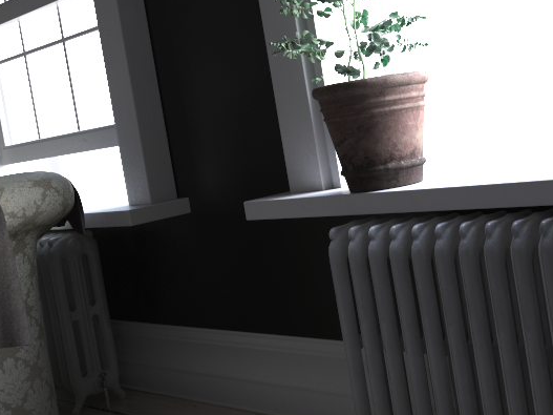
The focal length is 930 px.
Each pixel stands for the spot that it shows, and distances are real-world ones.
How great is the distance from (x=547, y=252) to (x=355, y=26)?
3.39 ft

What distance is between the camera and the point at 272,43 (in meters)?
2.82

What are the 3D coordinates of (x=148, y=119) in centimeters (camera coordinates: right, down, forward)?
(-55, -38, 409)

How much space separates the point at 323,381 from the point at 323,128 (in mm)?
1007

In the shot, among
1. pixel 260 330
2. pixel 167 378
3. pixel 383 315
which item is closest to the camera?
pixel 383 315

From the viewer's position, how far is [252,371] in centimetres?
395

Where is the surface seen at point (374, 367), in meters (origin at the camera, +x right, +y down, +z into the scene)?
(0.30, 0.48, 2.83)

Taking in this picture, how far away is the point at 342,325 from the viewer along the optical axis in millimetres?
2894

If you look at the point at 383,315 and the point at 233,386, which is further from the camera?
the point at 233,386

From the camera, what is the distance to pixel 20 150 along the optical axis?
203 inches

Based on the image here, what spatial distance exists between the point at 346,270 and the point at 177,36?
1.55m

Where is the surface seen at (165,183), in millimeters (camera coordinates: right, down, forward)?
(-480, -107, 4139)

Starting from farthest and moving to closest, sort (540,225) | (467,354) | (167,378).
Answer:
(167,378)
(467,354)
(540,225)

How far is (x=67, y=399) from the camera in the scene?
476cm

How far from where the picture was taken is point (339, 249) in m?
2.88

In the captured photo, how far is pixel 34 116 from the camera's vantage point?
503cm

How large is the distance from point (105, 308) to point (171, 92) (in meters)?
1.11

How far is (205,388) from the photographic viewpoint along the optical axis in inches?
166

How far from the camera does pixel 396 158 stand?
2815 millimetres

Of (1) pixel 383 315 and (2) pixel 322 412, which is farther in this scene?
(2) pixel 322 412

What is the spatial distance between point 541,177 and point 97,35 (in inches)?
103

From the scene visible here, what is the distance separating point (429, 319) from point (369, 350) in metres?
0.28

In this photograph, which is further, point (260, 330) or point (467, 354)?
point (260, 330)
